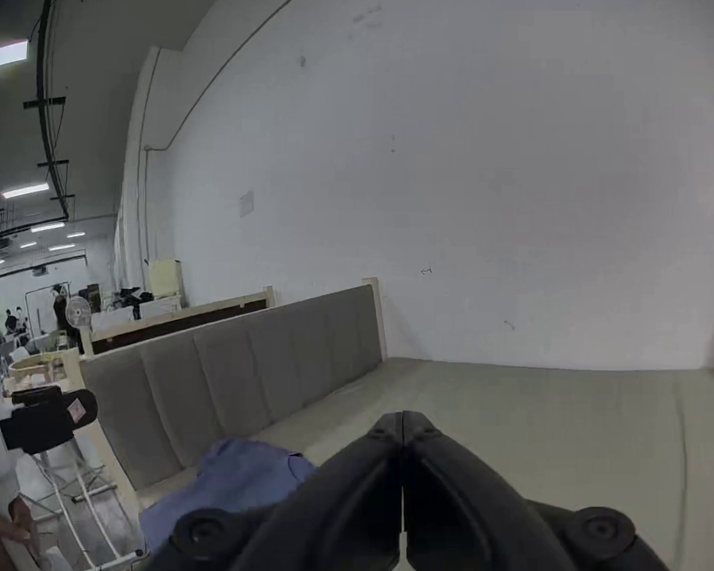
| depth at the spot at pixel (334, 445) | 67.0 cm |
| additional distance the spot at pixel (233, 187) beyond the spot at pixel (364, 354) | 95.2 cm |
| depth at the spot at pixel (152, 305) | 300.1 cm |
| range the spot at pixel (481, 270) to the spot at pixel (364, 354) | 59.2 cm |
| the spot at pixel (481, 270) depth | 98.9 cm |
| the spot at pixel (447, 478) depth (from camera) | 6.3 cm |
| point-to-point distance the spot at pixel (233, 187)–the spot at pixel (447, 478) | 247.9 cm |
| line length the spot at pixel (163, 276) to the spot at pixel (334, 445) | 353.5 cm |
